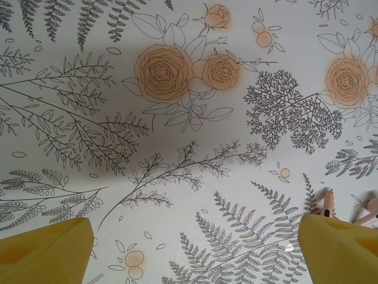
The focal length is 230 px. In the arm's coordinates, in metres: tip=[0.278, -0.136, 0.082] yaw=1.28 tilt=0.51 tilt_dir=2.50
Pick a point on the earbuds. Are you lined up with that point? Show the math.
Earbuds: pixel (326, 202)
Spot straight below the gripper: (175, 194)
Error right in the picture: about 0.117 m
Error up in the picture: about -0.012 m
Picture right, in the arm's axes = (cos(yaw), sin(yaw)) = (cos(1.28), sin(1.28)) = (0.287, 0.958)
Picture up, in the arm's axes = (-sin(yaw), cos(yaw)) = (-0.958, 0.287)
Move = error right * picture right + error up * picture up = 0.117 * (0.287, 0.958) + (-0.012) * (-0.958, 0.287) = (0.045, 0.109) m
New position = tip + move = (0.278, -0.136) + (0.045, 0.109) = (0.323, -0.027) m
Length of the move = sqrt(0.045^2 + 0.109^2) = 0.118 m
Lined up (within 0.02 m)? 0.118 >= 0.02, so no
